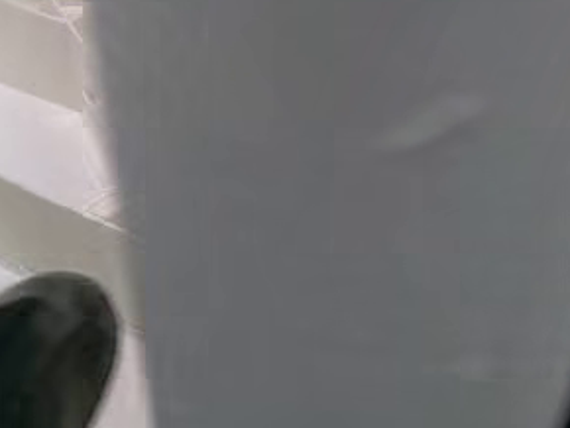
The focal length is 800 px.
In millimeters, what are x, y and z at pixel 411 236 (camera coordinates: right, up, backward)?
(8, -1, -54)

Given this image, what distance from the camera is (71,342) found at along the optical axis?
76 mm

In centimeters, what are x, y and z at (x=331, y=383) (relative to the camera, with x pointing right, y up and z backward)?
(0.3, -1.2, -5.7)

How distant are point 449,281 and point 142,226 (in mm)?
22

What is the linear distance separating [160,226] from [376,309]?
0.64 inches

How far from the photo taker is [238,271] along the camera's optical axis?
5.5 centimetres

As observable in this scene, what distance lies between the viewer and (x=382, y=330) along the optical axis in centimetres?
5.6

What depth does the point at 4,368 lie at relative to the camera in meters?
0.067

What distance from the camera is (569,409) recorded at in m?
0.068

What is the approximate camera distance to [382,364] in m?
0.057

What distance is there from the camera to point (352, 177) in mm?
53

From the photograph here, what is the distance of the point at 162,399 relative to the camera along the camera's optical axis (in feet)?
0.215

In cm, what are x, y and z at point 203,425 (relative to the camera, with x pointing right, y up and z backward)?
(-0.7, -1.7, -6.3)

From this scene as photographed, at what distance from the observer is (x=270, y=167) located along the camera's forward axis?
0.173 ft
